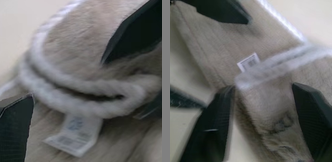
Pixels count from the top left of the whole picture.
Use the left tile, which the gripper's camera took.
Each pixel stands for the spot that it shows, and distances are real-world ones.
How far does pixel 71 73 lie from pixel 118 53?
0.108 ft

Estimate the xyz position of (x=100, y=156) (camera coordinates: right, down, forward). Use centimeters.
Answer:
(1.0, 4.1, 12.6)

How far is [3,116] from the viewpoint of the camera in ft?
0.244

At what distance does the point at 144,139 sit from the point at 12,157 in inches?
3.14

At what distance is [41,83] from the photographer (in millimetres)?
152

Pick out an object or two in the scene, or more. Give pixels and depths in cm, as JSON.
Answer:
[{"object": "small white label", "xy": [70, 136], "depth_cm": 13.4}]

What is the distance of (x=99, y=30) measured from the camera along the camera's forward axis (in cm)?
17.1

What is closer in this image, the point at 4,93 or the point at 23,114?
the point at 23,114

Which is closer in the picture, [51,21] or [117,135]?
[117,135]

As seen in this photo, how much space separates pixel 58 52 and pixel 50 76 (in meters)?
0.020

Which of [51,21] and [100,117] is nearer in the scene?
[100,117]

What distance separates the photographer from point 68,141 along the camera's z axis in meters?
0.133

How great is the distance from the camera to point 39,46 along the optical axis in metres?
0.164

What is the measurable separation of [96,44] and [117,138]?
6.6cm

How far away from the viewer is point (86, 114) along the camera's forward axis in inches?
5.36

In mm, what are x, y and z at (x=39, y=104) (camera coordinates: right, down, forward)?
(-26, 15, 151)

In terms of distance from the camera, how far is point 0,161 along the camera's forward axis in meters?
0.070

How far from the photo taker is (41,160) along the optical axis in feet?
0.413
